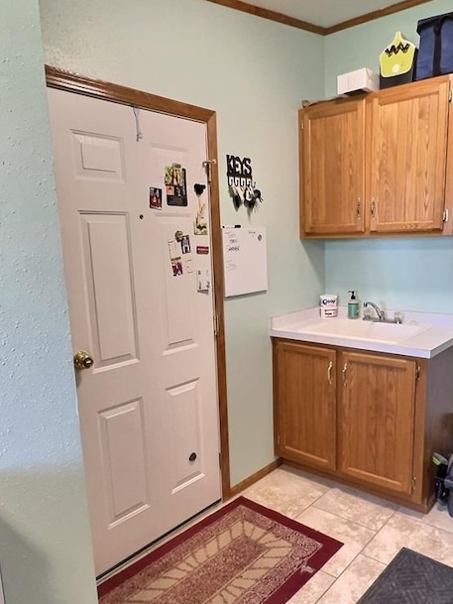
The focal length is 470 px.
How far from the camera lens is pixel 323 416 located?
2.63 metres

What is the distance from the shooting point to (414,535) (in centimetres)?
217

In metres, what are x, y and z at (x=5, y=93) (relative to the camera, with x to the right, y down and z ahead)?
(-0.47, -0.44, 1.07)

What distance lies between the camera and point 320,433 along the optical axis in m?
2.66

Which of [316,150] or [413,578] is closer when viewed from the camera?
[413,578]

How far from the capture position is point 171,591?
193 centimetres

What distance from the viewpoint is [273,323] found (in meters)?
2.81

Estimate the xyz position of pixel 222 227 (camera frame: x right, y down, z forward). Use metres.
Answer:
(-0.02, -0.38, 2.46)

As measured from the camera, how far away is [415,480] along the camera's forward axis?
2283 mm

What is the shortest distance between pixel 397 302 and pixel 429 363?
725mm

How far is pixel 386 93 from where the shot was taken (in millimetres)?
2490

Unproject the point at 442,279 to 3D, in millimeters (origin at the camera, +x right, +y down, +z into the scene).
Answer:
(1263, -131, 2660)

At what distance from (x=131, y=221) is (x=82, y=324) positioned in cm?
49

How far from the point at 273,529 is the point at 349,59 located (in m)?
2.75

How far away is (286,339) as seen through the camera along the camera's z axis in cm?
276

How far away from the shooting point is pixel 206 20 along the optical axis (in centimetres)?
236

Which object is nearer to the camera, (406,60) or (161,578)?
(161,578)

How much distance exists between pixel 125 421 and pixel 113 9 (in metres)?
1.71

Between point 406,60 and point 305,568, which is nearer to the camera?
point 305,568

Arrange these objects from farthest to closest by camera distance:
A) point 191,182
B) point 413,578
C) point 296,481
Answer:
1. point 296,481
2. point 191,182
3. point 413,578

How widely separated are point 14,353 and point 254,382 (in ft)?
5.86

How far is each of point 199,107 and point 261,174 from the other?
51 cm

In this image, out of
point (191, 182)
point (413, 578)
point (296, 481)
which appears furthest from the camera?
point (296, 481)
